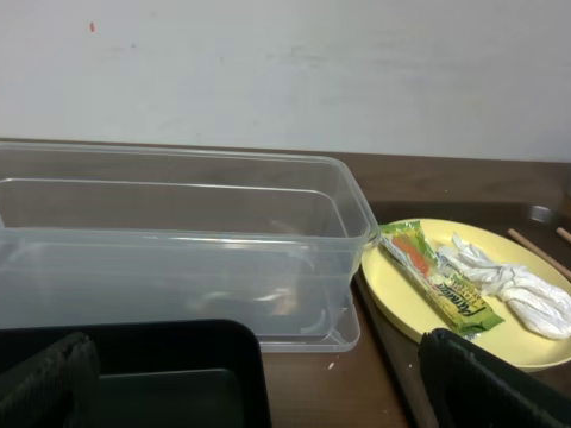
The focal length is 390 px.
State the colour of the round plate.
The round plate is pale yellow.

Report the depth value at the plate near 405,296. Measure in mm. Just the number.
348

Along the viewing direction, how far away is the wrapper near 438,279, in mm? Just the number.
367

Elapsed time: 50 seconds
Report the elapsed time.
50 seconds

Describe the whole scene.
A clear plastic container stands on a dark brown wooden surface, with a black tray in front of it. To the right, a round plate holds a colourful packet and a crumpled white item. A plain pale wall is in the background.

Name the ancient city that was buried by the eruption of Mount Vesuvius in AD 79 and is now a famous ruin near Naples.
Pompeii

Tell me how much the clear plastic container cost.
I can't tell its price from a photo.

